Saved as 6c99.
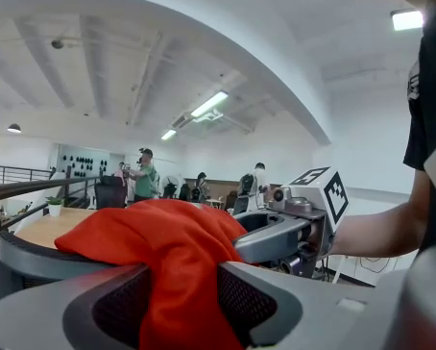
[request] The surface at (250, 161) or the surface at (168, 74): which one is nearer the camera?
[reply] the surface at (168, 74)
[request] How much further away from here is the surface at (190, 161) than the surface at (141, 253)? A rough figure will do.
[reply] 6.0m
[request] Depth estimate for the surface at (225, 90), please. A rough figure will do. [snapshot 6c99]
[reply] 2.9m
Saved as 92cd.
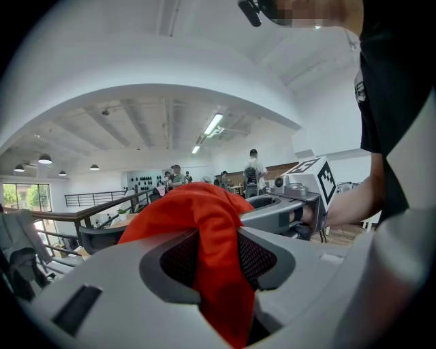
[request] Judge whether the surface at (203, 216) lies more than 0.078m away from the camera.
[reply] yes
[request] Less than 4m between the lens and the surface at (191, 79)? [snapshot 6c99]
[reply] yes
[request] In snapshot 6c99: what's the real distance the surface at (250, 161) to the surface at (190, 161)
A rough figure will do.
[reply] 2.9m
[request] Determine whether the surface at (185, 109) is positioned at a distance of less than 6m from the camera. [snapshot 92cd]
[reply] yes
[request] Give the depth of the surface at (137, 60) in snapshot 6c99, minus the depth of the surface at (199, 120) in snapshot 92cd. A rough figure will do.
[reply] -1.3m
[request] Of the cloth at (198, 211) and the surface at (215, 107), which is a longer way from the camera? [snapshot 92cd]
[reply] the surface at (215, 107)
